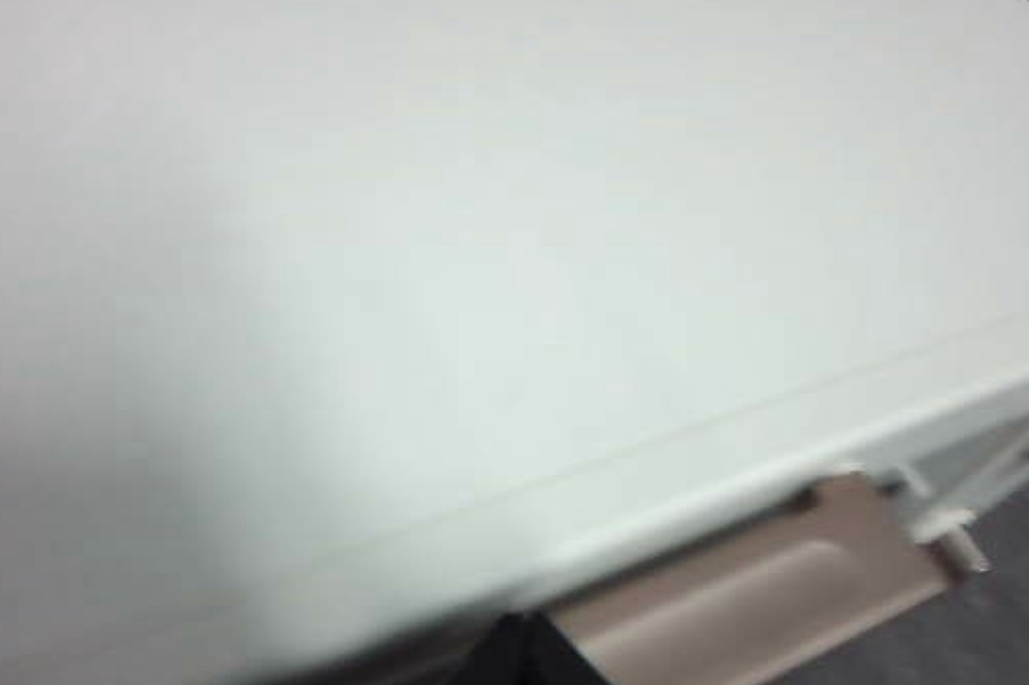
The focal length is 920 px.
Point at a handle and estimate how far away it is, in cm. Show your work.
Position in the image: (754, 602)
Opposite edges: (723, 542), (786, 672)
Size in pixels = √((786 − 723)² + (672 − 542)²) = 144 px
Physical size ≈ 2.3 cm
Depth = focal length × physical size ÷ size in pixels = 920 × 2.3 ÷ 144 = 14.7 cm
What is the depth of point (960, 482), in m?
0.252
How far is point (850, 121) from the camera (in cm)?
20.2
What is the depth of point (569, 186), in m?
0.170
